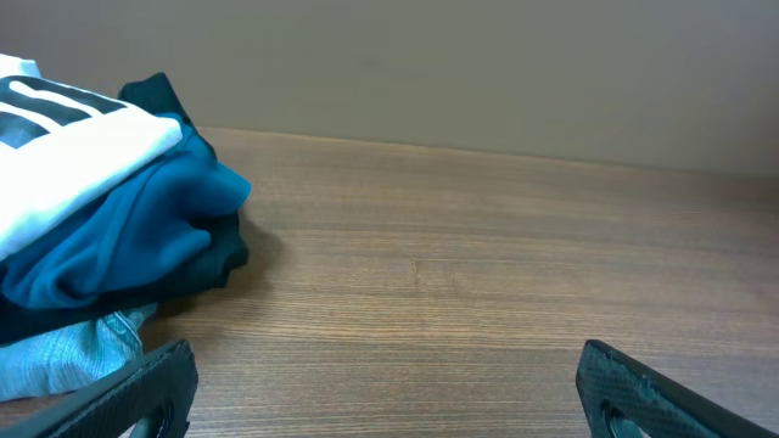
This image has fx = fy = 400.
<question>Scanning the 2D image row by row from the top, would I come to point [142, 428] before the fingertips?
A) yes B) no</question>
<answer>B</answer>
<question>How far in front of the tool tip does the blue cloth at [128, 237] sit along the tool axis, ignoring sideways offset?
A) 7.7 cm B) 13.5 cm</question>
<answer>B</answer>
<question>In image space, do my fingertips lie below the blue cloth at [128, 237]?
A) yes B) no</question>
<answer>A</answer>
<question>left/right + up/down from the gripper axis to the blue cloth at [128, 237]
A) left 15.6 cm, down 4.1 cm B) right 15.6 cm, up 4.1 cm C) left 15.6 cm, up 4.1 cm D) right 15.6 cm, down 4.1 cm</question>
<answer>A</answer>
